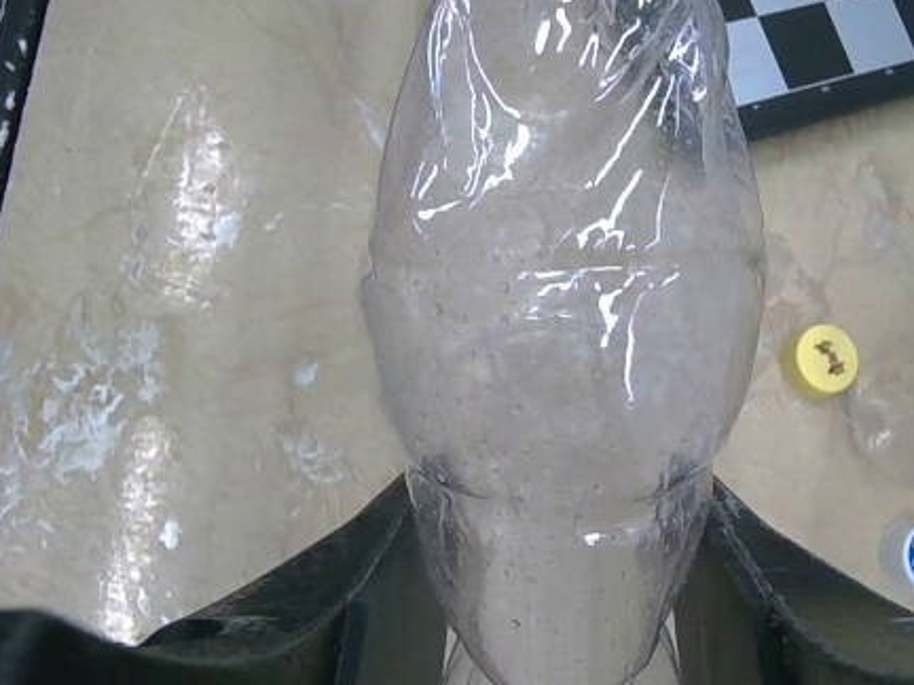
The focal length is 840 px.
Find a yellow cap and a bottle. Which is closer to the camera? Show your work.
Yellow cap: at (819, 362), depth ≈ 34.1 cm
Bottle: at (561, 288), depth ≈ 8.7 cm
Depths: 8.7 < 34.1
Closer to the camera: bottle
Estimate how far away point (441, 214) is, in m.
0.091
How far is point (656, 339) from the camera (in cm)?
8.9
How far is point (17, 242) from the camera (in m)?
0.281
